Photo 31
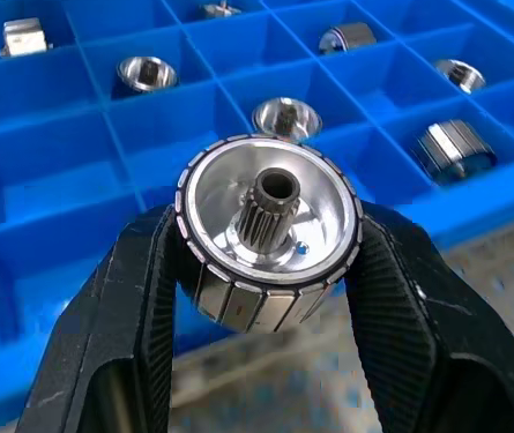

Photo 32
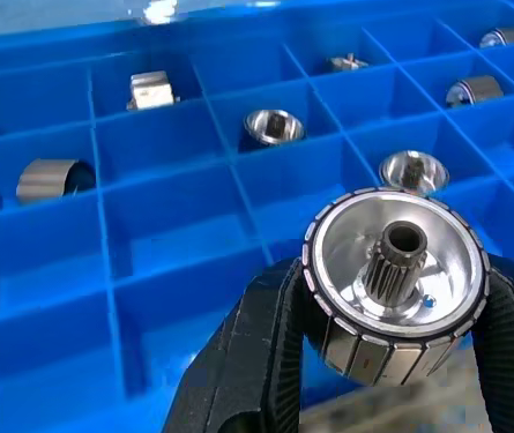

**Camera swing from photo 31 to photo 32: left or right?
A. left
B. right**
A.

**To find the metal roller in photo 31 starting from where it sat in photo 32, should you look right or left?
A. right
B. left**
B.

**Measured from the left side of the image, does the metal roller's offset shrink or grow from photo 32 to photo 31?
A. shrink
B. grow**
A.

